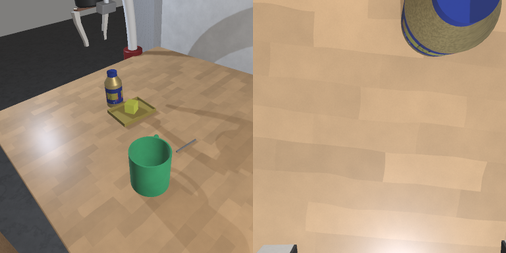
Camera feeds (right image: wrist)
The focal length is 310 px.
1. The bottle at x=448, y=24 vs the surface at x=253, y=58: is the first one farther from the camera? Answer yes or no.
no
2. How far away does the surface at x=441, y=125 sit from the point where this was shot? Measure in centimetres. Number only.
26.3
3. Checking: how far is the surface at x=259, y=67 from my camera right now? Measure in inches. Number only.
10.2
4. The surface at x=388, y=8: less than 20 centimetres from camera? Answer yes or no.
no
